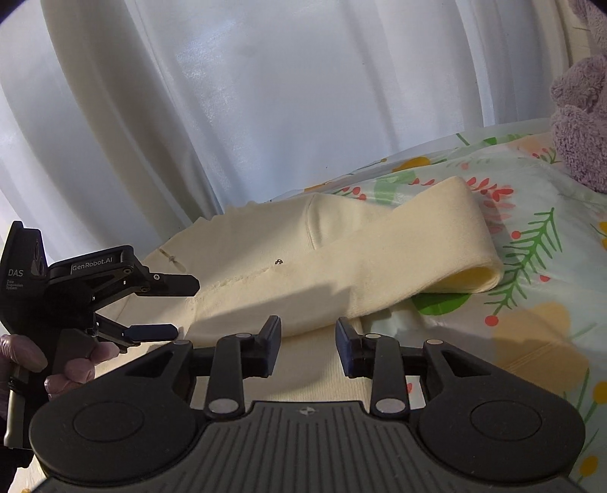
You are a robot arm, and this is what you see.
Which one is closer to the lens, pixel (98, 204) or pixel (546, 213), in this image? pixel (546, 213)
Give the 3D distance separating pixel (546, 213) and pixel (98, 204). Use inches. 28.1 in
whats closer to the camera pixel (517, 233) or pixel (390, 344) pixel (390, 344)
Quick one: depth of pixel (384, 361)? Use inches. 3.1 in
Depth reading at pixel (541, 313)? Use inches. 5.8 in
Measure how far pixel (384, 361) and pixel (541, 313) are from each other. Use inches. 6.2 in
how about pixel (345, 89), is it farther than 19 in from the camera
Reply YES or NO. NO
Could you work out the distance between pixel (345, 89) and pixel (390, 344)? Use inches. 16.8 in
